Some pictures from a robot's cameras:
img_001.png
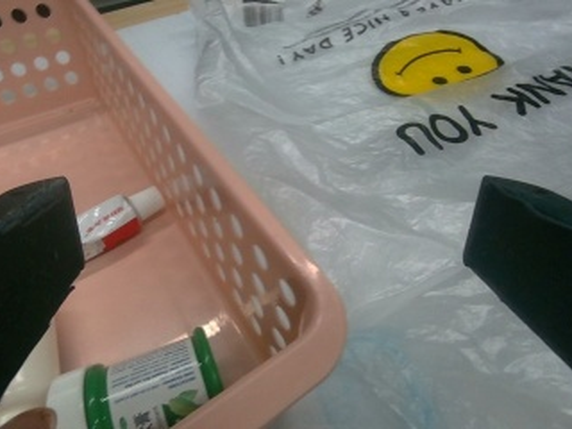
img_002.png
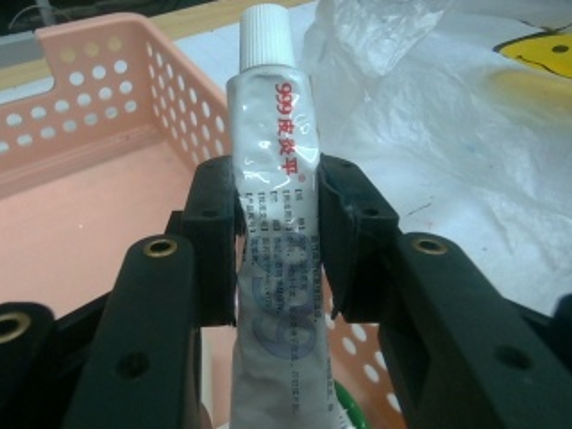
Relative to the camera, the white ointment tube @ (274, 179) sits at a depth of 3.5 in.
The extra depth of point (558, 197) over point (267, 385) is 7.9 in.
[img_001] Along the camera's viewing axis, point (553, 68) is 13.2 in out.
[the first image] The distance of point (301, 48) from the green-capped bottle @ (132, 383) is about 12.1 in.
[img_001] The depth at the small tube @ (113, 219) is 7.7 in.
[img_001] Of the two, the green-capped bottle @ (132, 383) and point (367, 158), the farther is point (367, 158).
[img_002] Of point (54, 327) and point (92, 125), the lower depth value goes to point (54, 327).
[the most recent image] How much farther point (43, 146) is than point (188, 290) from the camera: 7.5 in.
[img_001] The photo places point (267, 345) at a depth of 6.1 in.
